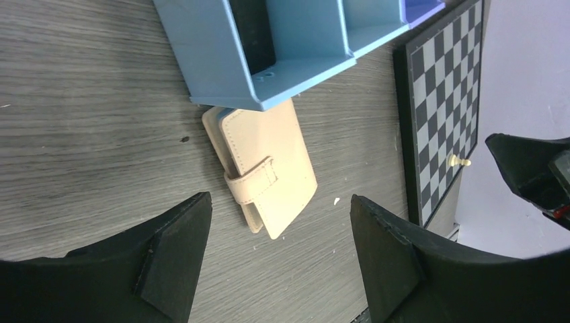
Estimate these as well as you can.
(1) How much more remote from the camera is point (227, 201) than point (163, 158)? (in cm) A rough figure will do.
Solution: Approximately 4 centimetres.
(2) farther from camera: point (473, 60) or point (182, 122)?
Solution: Point (473, 60).
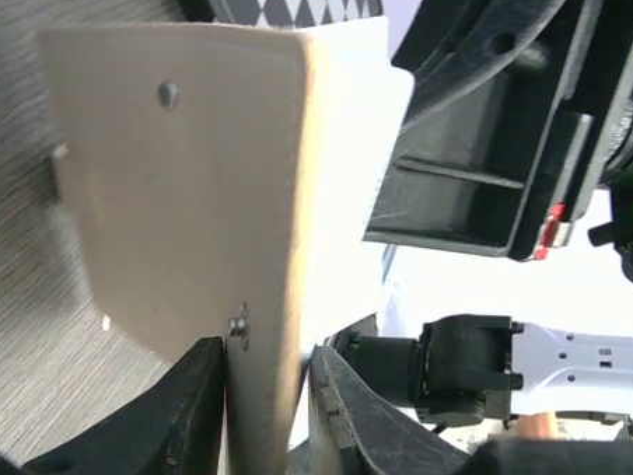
(3) How much more remote from the camera is point (196, 350) than point (318, 41)? (in cm) A rough figure will do.
Solution: Approximately 3 centimetres.
(4) farther from camera: point (392, 446) or point (262, 199)?
Solution: Point (262, 199).
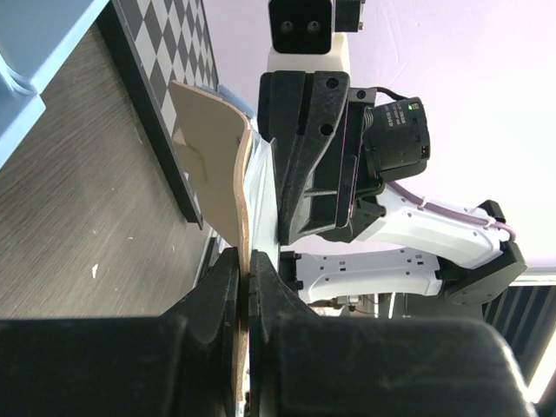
(5) How much more remote from the camera is point (384, 228) than point (119, 178)? (in cm) A rough figure will do.
Solution: Approximately 11 centimetres.
(6) farther from camera: point (111, 281) or point (32, 175)?
Solution: Point (111, 281).
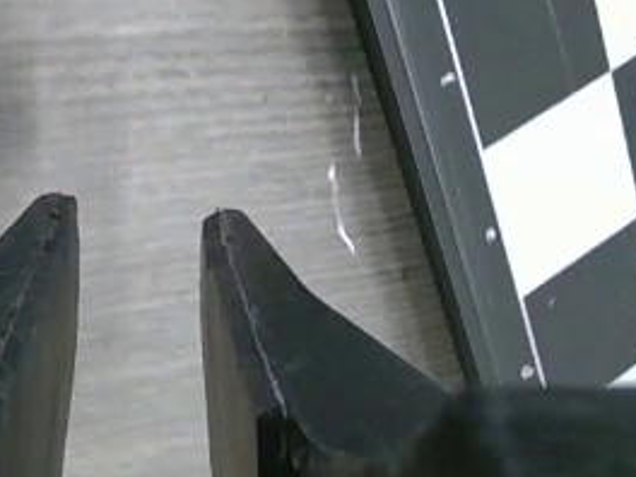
(7) How much more remote from the camera is point (379, 268) than point (114, 73)? (in cm) A rough figure will do.
Solution: Approximately 5 centimetres.
